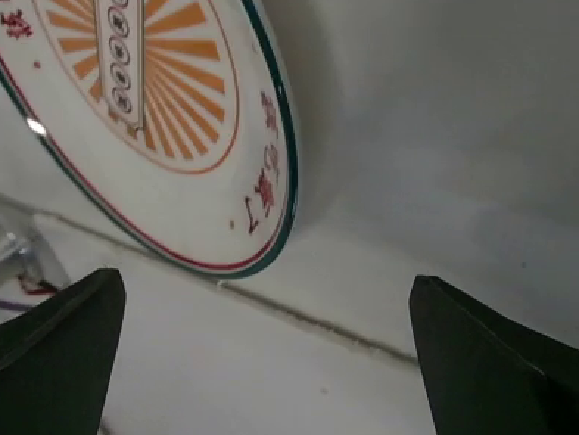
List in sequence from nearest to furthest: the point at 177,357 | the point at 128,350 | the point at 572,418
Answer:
1. the point at 572,418
2. the point at 177,357
3. the point at 128,350

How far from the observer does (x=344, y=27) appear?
0.162m

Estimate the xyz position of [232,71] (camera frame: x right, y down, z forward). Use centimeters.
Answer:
(-2.0, -5.0, 19.7)

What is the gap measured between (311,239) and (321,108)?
0.067m

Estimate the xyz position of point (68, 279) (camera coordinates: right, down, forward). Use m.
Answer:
(-0.197, 0.055, 0.513)

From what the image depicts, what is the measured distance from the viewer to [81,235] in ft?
1.417

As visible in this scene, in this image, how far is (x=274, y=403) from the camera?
37.1 centimetres

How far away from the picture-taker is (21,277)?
0.525 meters

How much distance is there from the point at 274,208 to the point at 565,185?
0.097 meters

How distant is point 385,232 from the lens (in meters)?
0.204

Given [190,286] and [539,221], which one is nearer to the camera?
[539,221]

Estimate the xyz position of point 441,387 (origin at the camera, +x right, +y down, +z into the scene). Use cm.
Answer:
(3.2, 3.5, 12.2)

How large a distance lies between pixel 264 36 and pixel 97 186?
0.196 m

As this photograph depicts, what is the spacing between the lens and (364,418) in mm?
298

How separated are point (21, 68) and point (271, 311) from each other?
0.180 m

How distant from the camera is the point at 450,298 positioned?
119 mm

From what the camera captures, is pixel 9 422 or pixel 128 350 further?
pixel 128 350

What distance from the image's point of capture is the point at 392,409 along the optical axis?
0.890 ft

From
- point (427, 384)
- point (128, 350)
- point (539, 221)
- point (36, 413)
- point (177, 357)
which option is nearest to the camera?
point (36, 413)

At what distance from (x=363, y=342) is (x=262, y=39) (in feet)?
0.495

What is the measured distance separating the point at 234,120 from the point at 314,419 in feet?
0.674

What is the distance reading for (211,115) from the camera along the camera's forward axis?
0.733ft

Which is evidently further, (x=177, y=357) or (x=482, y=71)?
(x=177, y=357)
